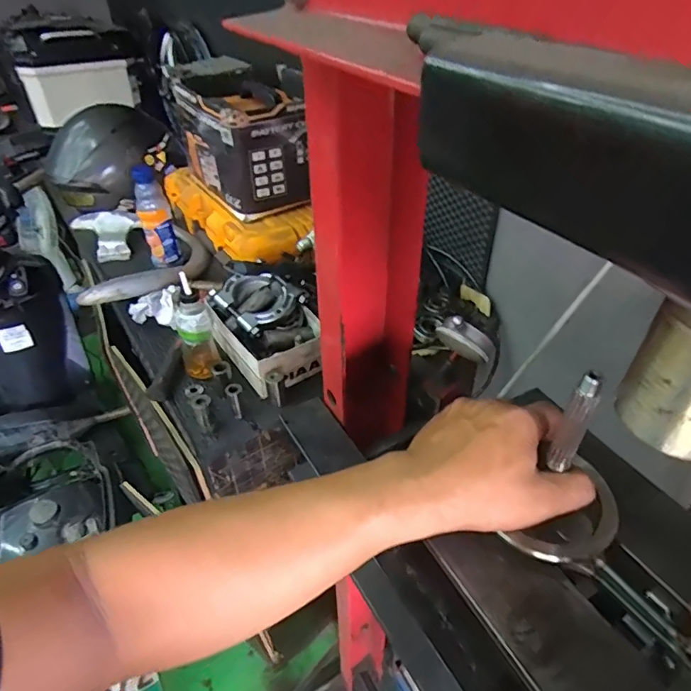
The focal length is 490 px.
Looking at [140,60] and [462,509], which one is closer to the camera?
[462,509]

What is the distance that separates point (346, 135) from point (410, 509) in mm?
270

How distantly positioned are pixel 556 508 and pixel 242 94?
41.08 inches

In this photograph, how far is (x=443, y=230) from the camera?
0.900 metres

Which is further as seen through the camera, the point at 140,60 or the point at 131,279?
the point at 140,60

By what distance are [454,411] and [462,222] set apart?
0.570m

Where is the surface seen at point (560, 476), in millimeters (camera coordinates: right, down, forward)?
(145, 88, 329)

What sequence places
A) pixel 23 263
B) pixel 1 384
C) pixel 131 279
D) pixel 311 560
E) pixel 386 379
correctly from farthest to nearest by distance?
pixel 1 384
pixel 23 263
pixel 131 279
pixel 386 379
pixel 311 560

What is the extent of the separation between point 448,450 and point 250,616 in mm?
168

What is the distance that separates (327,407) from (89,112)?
1070 mm

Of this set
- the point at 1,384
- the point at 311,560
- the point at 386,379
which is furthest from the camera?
the point at 1,384

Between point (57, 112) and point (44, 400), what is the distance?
95.6 centimetres

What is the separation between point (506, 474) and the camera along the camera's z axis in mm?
323

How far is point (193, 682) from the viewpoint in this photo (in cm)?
126.0

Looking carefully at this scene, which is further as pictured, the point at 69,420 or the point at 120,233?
the point at 69,420

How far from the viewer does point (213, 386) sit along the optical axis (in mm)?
815

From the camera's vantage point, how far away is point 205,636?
1.015 feet

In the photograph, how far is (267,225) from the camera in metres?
1.012

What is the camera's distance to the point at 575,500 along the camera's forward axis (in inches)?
12.72

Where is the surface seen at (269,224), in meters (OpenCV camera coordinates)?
(-0.158, -0.253, 1.018)

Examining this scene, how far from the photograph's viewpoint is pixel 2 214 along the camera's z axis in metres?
1.344

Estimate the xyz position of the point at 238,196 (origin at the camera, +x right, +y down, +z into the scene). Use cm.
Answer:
(-21.6, -29.9, 97.9)

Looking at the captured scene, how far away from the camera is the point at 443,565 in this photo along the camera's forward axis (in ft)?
1.089
